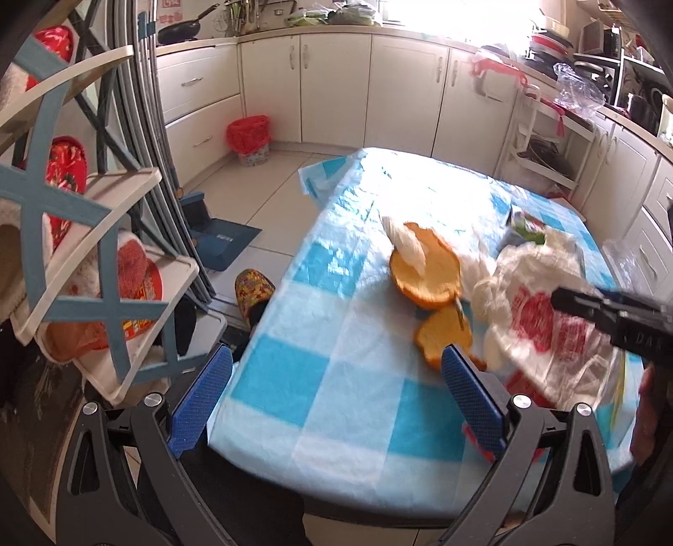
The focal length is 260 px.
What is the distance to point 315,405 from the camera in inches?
5.99

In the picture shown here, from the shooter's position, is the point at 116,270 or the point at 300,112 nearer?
the point at 116,270

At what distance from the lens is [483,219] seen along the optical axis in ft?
1.00

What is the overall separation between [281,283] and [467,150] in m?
1.29

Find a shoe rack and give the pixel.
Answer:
(105, 269)

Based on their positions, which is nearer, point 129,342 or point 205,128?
point 129,342

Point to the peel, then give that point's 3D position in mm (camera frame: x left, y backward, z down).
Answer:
[429,275], at (-80, -211, 1)

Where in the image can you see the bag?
(542, 319)

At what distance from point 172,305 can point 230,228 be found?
0.66 meters

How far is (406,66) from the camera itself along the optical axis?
88.0 centimetres

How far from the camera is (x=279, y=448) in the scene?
0.13 metres

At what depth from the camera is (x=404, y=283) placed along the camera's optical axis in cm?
20.2

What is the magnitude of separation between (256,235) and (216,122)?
28.04 inches

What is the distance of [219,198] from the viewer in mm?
1081

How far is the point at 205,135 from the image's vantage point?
1025 millimetres

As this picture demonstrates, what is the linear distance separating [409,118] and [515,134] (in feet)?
1.78

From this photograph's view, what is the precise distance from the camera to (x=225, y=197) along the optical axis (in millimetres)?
1084

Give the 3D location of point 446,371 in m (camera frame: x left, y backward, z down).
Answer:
(-0.049, -0.102, 0.043)

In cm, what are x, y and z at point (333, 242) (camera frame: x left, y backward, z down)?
(0.1, -25.5, -3.1)

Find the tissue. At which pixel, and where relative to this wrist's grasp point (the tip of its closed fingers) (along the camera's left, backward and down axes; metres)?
[407,243], offset (-0.062, -0.085, -0.061)

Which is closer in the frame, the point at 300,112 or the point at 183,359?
the point at 183,359
